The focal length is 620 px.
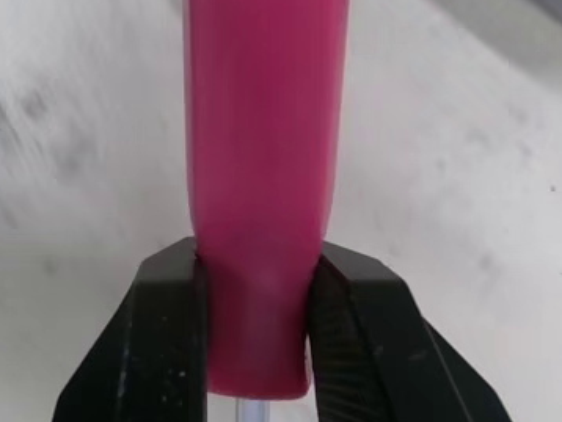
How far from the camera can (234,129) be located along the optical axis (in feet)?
0.26

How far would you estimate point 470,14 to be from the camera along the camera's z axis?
0.14m

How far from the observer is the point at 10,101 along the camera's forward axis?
0.13m

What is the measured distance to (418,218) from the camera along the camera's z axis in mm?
146

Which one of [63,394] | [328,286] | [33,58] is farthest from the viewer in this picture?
[33,58]

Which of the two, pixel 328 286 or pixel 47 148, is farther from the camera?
pixel 47 148

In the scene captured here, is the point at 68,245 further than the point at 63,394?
Yes

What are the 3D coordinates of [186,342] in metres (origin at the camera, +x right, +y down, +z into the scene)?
(-0.011, 0.015, 0.067)

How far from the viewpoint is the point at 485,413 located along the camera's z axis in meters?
0.07

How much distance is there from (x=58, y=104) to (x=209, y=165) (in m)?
0.06

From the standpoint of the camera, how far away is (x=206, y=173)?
0.275 ft

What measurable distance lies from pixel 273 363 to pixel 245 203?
26 mm

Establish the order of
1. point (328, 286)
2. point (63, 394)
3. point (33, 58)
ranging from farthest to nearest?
1. point (33, 58)
2. point (328, 286)
3. point (63, 394)

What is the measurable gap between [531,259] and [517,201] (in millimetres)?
15

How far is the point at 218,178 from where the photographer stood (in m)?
0.08

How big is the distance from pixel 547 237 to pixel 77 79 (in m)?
0.12

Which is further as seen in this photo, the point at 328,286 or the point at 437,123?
the point at 437,123

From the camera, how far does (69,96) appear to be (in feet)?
0.42

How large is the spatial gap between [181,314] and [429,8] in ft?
0.32

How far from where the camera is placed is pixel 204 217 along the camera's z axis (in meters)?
0.09

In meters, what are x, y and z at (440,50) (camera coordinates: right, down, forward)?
(0.035, -0.035, 0.139)

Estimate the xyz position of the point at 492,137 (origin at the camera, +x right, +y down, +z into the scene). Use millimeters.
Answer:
(48, -17, 145)

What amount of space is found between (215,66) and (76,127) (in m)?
0.06
